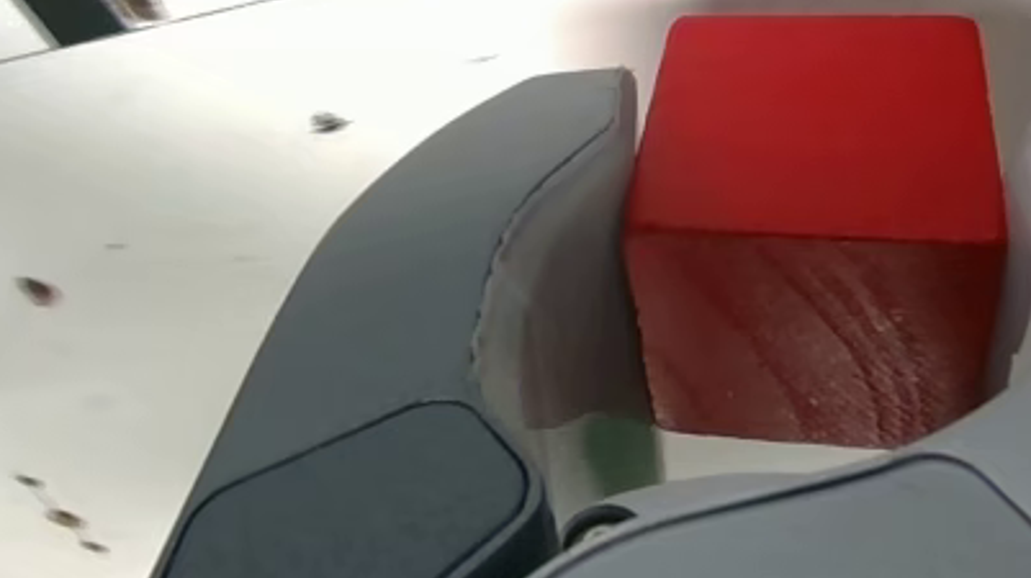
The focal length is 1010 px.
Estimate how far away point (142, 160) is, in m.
0.219
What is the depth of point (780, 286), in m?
0.111
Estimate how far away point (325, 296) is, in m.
0.088
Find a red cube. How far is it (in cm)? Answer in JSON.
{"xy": [813, 242], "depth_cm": 10.6}
